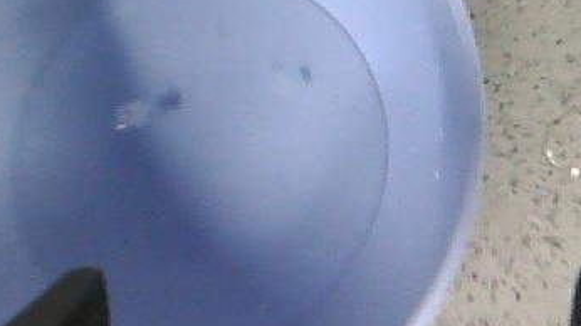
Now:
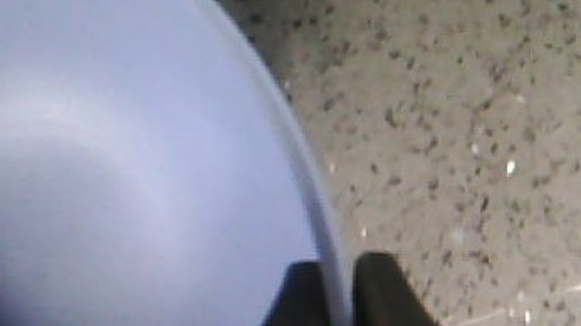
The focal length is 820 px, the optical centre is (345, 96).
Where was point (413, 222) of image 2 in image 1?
[499, 211]
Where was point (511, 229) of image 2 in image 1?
[577, 219]
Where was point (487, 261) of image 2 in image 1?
[559, 244]
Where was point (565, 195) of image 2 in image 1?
out of view
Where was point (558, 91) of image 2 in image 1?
out of view
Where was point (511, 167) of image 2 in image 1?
[577, 170]
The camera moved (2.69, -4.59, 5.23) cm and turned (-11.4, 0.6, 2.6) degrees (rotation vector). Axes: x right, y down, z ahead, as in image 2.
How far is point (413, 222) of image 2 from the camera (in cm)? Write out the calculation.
In image 1: (499, 211)
Lens distortion: small
With the camera's turn undone = (499, 211) rotated by (11.4, -0.6, -2.6) degrees = (490, 40)
Shift in y = 40 - 222 = -182 px
Pixels from centre = 40 - 96 = -56 px
Depth = (focal length * move down - pixels from centre * move ahead) / shift = (820 * (-4.59) - (-56) * 5.23) / (-182) = (-3763.8 - (-292.88)) / (-182) = -3470.92 / (-182) = 19.1 cm
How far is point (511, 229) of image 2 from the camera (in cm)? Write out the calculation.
In image 1: (577, 219)
Lens distortion: small
With the camera's turn undone = (577, 219) rotated by (11.4, -0.6, -2.6) degrees = (567, 45)
Shift in y = 45 - 229 = -184 px
Pixels from centre = 45 - 96 = -51 px
Depth = (focal length * move down - pixels from centre * move ahead) / shift = (820 * (-4.59) - (-51) * 5.23) / (-184) = (-3763.8 - (-266.73)) / (-184) = -3497.07 / (-184) = 19.0 cm
